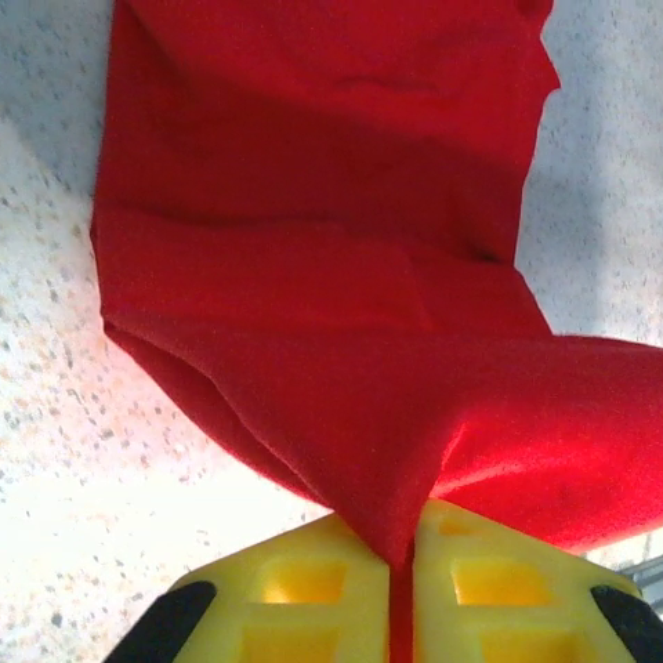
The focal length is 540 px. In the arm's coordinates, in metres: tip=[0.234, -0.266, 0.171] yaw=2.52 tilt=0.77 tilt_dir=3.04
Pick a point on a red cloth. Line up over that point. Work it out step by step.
Red cloth: pixel (315, 165)
Going straight down, the gripper lands at: (200, 409)
Gap right in the picture ≈ 0.072 m
Gap up in the picture ≈ 0.091 m
Picture right, in the arm's axes = (cos(yaw), sin(yaw)) = (cos(2.52), sin(2.52)) = (-0.813, 0.582)
Picture up, in the arm's axes = (-sin(yaw), cos(yaw)) = (-0.582, -0.813)
Move = gap right * picture right + gap up * picture up = 0.072 * (-0.813, 0.582) + 0.091 * (-0.582, -0.813) = (-0.111, -0.032) m
New position = tip + move = (0.234, -0.266) + (-0.111, -0.032) = (0.123, -0.298) m
Distance to move = sqrt((-0.111)^2 + (-0.032)^2) = 0.116 m
Already lined up (within 0.02 m)? 0.116 >= 0.02, so no
